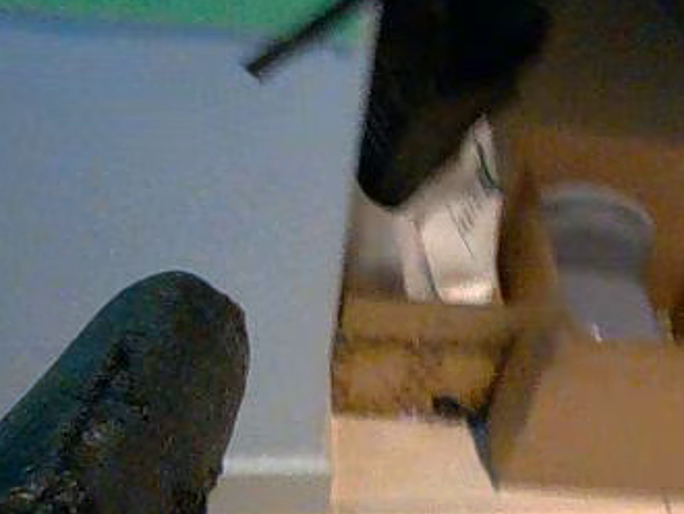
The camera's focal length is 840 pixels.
Let me know the depth of the point located at (624, 359). -> 31.5 inches.
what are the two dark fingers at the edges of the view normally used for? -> gripping and picking things up
Not the pixel distance, the real one: how far is the surface at (19, 469) from the point located at (624, 359)? -> 31.5 inches.
Of the two, the surface at (502, 380) and the surface at (220, 61), which is closest to the camera? -> The surface at (220, 61).
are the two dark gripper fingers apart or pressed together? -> apart
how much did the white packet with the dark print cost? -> can't tell from the photo
Could you estimate how far the surface at (19, 469) is from the camera? -> 2.6 inches.
